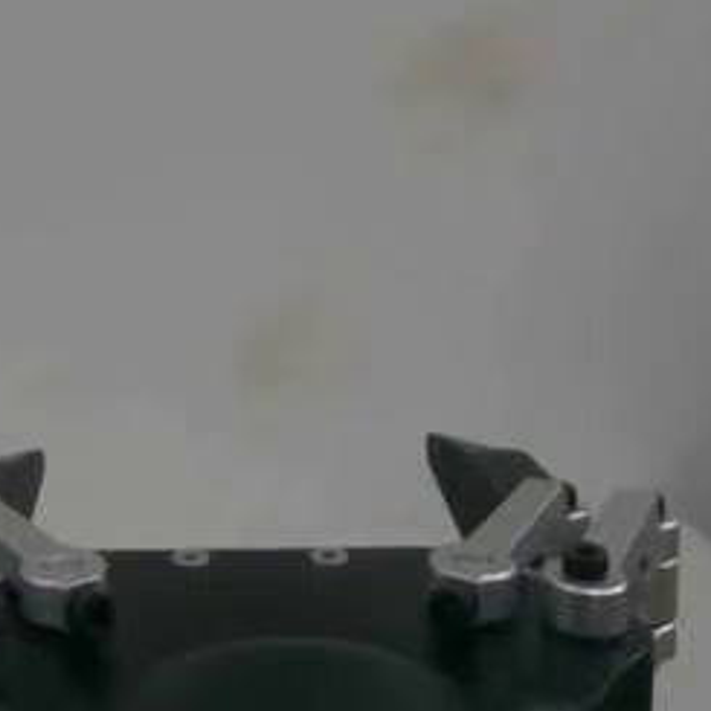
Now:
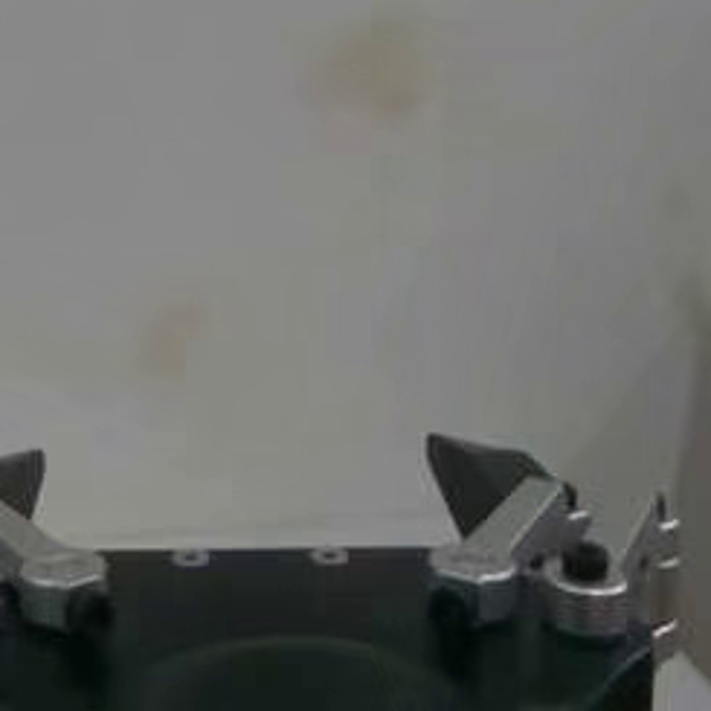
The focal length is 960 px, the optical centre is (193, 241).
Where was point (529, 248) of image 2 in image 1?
[640, 239]
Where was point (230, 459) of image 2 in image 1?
[343, 464]
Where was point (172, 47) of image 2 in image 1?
[267, 57]
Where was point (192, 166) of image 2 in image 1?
[293, 174]
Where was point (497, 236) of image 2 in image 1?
[606, 228]
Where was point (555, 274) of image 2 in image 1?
[668, 264]
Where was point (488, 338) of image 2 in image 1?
[601, 332]
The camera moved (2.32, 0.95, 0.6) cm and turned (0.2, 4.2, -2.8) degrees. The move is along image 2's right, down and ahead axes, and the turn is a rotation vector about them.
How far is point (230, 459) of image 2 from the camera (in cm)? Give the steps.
Same point in image 1: (343, 464)
Lens distortion: small
With the camera's turn undone = (343, 464) rotated by (-0.2, -4.2, 2.8) degrees = (261, 471)
Disparity in x = 261 - 230 = 31 px
Pixels from centre = 261 - 193 = 68 px
Depth = (focal length * move right - pixels from centre * move ahead) / disparity = (960 * 2.32 - 68 * 0.6) / 31 = (2227.2 - 40.8) / 31 = 2186.4 / 31 = 70.5 cm
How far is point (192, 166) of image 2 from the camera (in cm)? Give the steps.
Same point in image 1: (293, 174)
Lens distortion: small
With the camera's turn undone = (293, 174) rotated by (-0.2, -4.2, 2.8) degrees = (225, 181)
Disparity in x = 225 - 192 = 33 px
Pixels from centre = 225 - 193 = 32 px
Depth = (focal length * move right - pixels from centre * move ahead) / disparity = (960 * 2.32 - 32 * 0.6) / 33 = (2227.2 - 19.2) / 33 = 2208 / 33 = 66.9 cm
